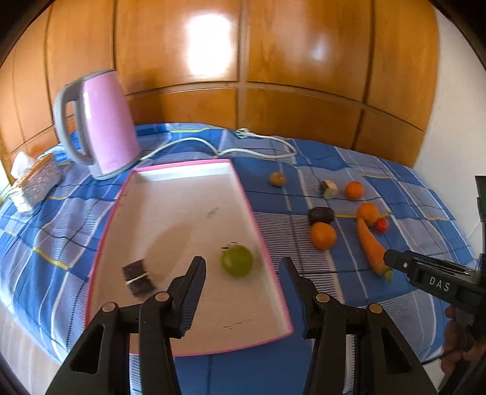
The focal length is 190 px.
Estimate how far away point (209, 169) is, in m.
0.332
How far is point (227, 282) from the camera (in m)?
0.187
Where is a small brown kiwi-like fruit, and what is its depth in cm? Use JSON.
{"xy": [277, 179], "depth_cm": 32.2}
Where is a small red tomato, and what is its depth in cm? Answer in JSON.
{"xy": [380, 227], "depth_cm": 24.2}
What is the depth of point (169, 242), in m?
0.221
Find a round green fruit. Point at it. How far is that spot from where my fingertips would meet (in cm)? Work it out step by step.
Where the fingertips would meet: pixel (240, 260), depth ≈ 13.1 cm
Round green fruit: pixel (237, 259), depth ≈ 17.9 cm
Ahead = object depth − fingertip depth = 17.9 − 13.1 = 4.8 cm
Right of the fingertips ≈ -0.4 cm
Down from the fingertips ≈ 1.2 cm
Straight-line distance = √(ahead² + right² + down²) = √(4.8² + (-0.4)² + 1.2²) = 5.0 cm
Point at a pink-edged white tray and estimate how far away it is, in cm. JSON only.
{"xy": [172, 213], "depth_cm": 26.1}
